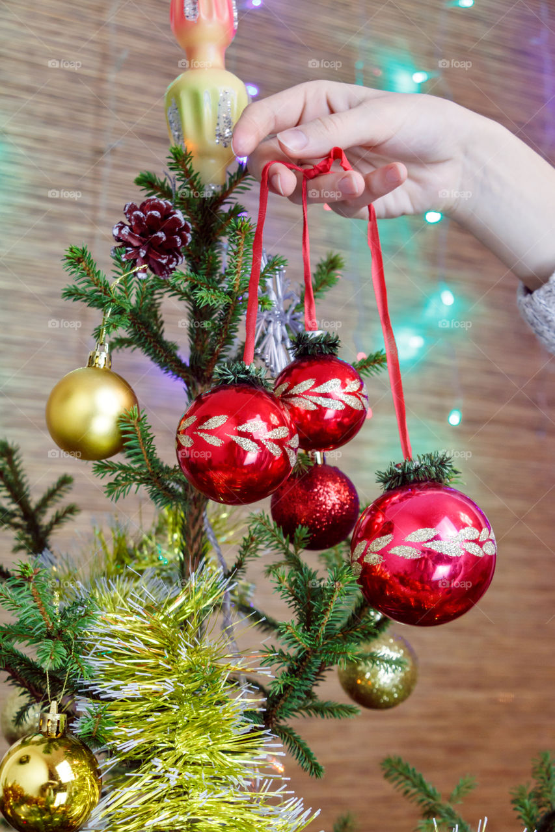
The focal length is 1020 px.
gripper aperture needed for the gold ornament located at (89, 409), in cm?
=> I'd say 4.4 cm.
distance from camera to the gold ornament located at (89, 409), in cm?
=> 50.4 cm.
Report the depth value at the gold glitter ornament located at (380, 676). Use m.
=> Approximately 0.620 m.
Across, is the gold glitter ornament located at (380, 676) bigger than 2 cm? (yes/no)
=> yes
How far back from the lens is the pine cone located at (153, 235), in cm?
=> Approximately 49.7 cm.
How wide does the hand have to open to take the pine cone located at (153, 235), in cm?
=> 3.9 cm or so.
